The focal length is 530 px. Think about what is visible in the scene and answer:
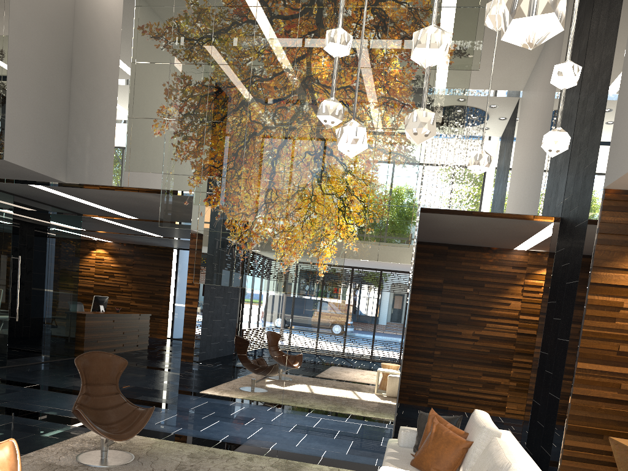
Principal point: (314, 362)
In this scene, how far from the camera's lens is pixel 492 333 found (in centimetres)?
887

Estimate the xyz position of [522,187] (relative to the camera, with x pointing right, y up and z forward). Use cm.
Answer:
(232, 195, 589)

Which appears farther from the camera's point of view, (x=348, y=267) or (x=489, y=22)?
(x=348, y=267)

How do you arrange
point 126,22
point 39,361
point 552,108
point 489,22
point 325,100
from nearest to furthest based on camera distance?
point 325,100, point 489,22, point 552,108, point 126,22, point 39,361

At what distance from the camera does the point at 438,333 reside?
9.04m

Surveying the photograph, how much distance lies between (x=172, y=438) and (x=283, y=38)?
4260 mm

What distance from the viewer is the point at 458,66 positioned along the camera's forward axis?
5050 millimetres

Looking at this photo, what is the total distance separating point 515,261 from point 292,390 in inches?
182

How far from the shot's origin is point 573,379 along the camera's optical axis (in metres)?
4.69

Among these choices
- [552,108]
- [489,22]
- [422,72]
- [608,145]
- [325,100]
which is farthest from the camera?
[552,108]

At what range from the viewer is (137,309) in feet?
53.9

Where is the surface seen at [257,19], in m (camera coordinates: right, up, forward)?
(-0.58, 3.49, 5.37)

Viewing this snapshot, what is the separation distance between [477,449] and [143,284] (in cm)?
1452

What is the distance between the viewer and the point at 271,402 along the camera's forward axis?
6670 millimetres

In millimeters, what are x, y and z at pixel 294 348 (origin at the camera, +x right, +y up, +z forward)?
(-247, 172, 6552)

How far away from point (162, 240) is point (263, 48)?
9.19 meters

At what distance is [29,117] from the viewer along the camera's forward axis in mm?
6193

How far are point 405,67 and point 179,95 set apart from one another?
7.72 ft

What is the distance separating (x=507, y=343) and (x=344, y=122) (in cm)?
506

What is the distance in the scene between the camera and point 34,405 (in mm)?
6429

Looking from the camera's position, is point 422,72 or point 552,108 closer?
point 422,72

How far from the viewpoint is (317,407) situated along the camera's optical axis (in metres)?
6.56

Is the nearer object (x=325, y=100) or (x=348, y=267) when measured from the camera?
(x=325, y=100)
